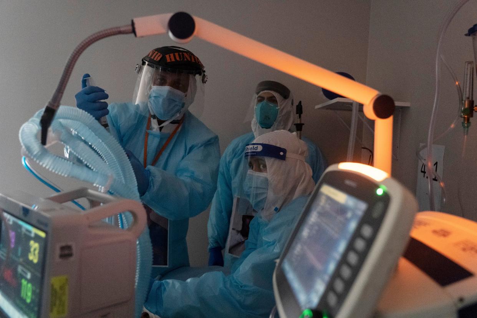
How far is the orange lanyard at (163, 146) from where the picture was taken? I need it in feet. Number only. Answer: 7.3
